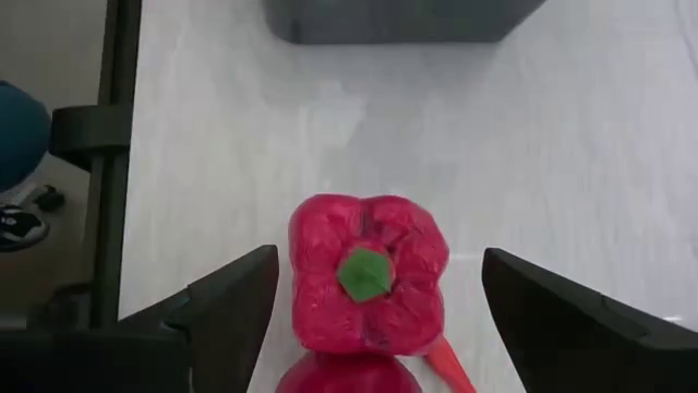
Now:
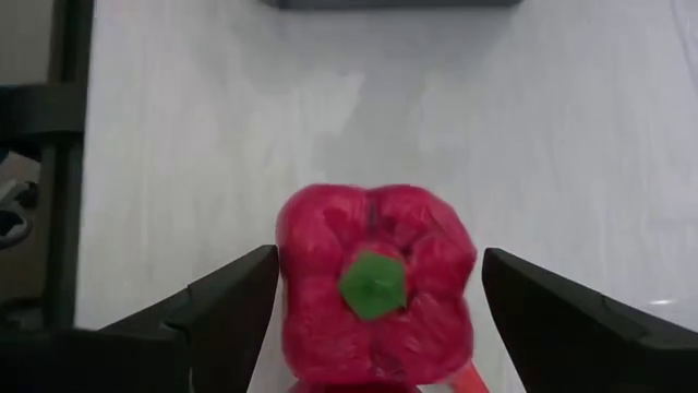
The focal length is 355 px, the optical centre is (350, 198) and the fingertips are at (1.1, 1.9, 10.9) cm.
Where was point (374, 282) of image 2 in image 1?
[365, 272]
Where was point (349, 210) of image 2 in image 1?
[347, 215]
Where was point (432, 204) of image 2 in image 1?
[413, 212]
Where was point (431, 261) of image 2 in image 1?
[410, 257]
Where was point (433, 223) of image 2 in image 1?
[413, 226]
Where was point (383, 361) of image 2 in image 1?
[371, 334]
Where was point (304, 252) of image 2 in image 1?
[310, 248]
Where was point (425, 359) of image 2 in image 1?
[404, 333]
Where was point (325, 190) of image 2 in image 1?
[328, 199]
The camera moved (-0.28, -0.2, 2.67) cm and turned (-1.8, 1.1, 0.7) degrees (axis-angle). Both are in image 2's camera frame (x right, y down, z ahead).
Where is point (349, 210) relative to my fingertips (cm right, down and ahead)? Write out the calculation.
Match in image 1: (347, 215)
Lens distortion: small
Corrected for the turn = (347, 215) rotated by (1.8, -1.1, -0.7) degrees = (340, 204)
Shift in x = 340 - 349 = -9 px, too small to triangulate
Depth by eye: about 9.8 cm
Right of the camera = (x - centre x) * depth / focal length = (349 - 350) * 9.8 / 355 = 0.0 cm
Down from the camera = (y - centre y) * depth / focal length = (210 - 198) * 9.8 / 355 = 0.3 cm
From the fingertips = (right, down, depth) - fingertips = (0.0, 0.3, 9.8) - (1.1, 1.9, 10.9) = (-1.1, -1.6, -1.1) cm
Between the fingers? maybe
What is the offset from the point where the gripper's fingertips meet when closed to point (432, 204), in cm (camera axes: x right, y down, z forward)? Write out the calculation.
Match in image 1: (413, 212)
Lens distortion: small
Corrected for the turn = (413, 212) rotated by (1.8, -1.1, -0.7) degrees = (406, 200)
Shift in x = 406 - 432 = -26 px
Pixels from centre = 406 - 350 = 56 px
Depth = (focal length * move right - pixels from centre * move ahead) / shift = (355 * (-0.28) - 56 * 2.67) / (-26) = (-99.4 - 149.52) / (-26) = -248.92 / (-26) = 9.6 cm
Right of the camera = (x - centre x) * depth / focal length = (432 - 350) * 9.6 / 355 = 2.2 cm
Down from the camera = (y - centre y) * depth / focal length = (204 - 198) * 9.6 / 355 = 0.2 cm
From the fingertips = (right, down, depth) - fingertips = (2.2, 0.2, 9.6) - (1.1, 1.9, 10.9) = (1.1, -1.7, -1.3) cm
Between the fingers? no
